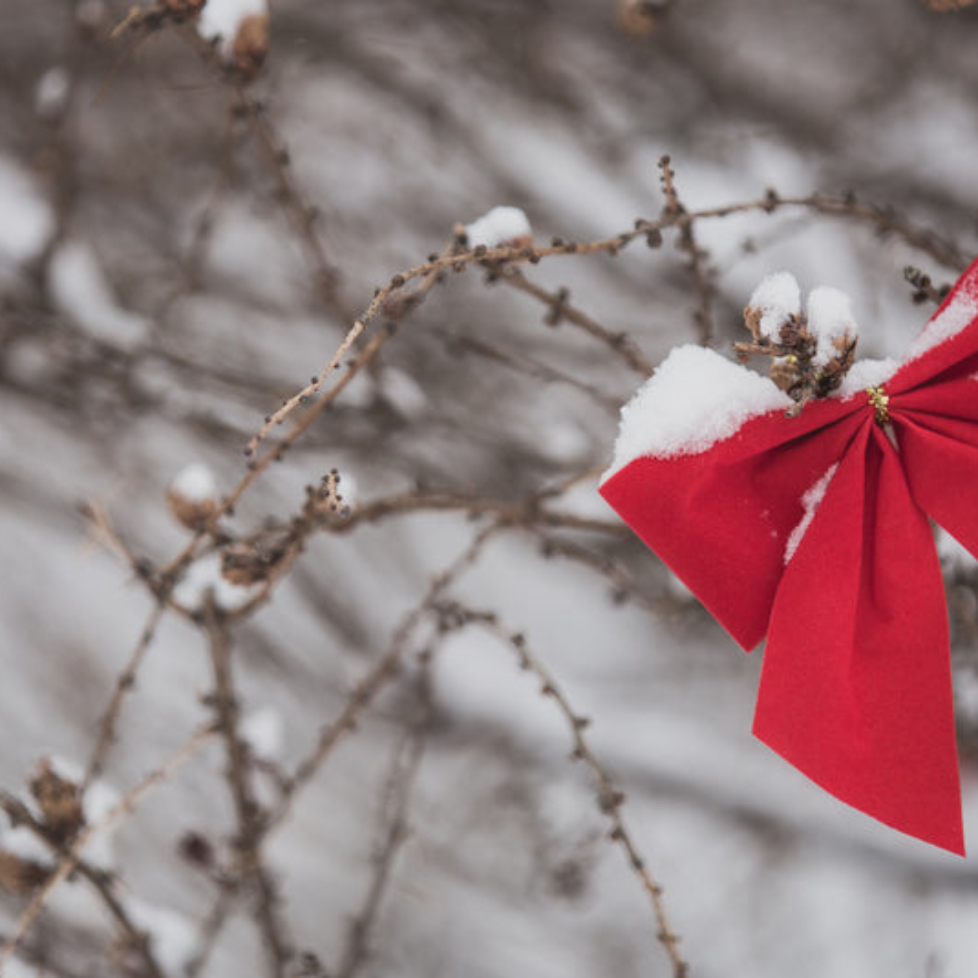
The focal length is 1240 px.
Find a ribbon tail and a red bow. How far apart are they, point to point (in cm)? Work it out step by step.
Ribbon tail: at (867, 653), depth ≈ 21.3 cm
Red bow: at (967, 474), depth ≈ 20.9 cm
Difference across the image ≈ 3.4 cm
Depth difference = 21.3 - 20.9 = 0.4 cm
Straight-line distance = √(difference across the image² + depth difference²) = √(3.4² + 0.4²) = 3.4 cm
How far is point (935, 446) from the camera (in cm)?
21.0
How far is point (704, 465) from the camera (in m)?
0.205
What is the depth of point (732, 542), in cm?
21.2
